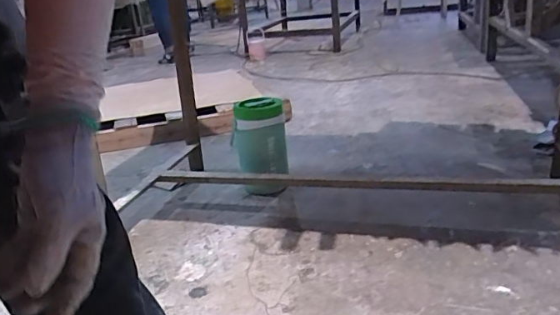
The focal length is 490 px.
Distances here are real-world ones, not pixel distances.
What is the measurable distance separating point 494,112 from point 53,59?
2.15 metres

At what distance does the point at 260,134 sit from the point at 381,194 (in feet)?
1.36

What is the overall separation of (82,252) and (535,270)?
1009mm

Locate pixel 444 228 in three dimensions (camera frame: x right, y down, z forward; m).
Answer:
(0.437, 0.190, 1.317)

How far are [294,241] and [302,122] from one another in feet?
3.52

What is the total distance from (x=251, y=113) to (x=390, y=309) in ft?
2.47

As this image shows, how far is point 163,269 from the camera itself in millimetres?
1165

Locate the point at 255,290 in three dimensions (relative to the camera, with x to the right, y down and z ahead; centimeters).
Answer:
(-5.5, 29.4, 108.0)

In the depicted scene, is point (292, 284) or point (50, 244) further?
point (292, 284)

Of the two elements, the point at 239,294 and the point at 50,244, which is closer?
the point at 50,244

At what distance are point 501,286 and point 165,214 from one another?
0.94 m

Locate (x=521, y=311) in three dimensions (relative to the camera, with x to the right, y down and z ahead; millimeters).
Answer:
(463, 296, 958)

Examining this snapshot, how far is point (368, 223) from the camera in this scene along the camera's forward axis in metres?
1.37

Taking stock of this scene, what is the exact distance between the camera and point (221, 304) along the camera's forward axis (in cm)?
104.9

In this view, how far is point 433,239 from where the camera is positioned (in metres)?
1.24

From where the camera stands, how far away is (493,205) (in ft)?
4.75

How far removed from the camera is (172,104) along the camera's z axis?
2159 mm

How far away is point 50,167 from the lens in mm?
363

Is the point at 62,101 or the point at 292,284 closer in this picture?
the point at 62,101

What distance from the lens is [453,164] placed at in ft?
5.45

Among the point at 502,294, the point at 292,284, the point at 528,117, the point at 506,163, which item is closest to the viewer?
the point at 502,294

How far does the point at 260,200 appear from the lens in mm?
1520

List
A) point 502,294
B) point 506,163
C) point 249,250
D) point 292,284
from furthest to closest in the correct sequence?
point 506,163 → point 249,250 → point 292,284 → point 502,294
